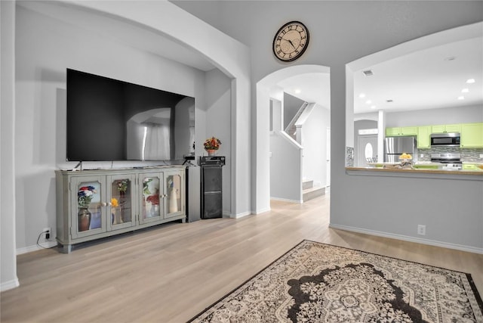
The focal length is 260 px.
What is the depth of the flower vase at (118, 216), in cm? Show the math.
Endpoints: (117, 206), (119, 224)
Physical span ≈ 22.5 cm
Span in pixels = sqrt((119 - 117)^2 + (224 - 206)^2) = 18 px
Depth = focal length * physical span / span in pixels = 260 * 22.5 / 18 = 325.0 cm
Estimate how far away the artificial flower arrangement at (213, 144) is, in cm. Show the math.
Endpoints: (203, 143), (221, 143)
Physical span ≈ 30.4 cm
Span in pixels = 221 - 203 = 18 px
Depth = focal length * physical span / span in pixels = 260 * 30.4 / 18 = 439.1 cm
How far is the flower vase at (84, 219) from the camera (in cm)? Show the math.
Endpoints: (84, 207), (84, 231)
Physical span ≈ 27.0 cm
Span in pixels = 231 - 207 = 24 px
Depth = focal length * physical span / span in pixels = 260 * 27.0 / 24 = 292.5 cm
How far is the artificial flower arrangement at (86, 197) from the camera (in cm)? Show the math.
Endpoints: (86, 185), (86, 207)
Physical span ≈ 24.1 cm
Span in pixels = 207 - 185 = 22 px
Depth = focal length * physical span / span in pixels = 260 * 24.1 / 22 = 284.8 cm
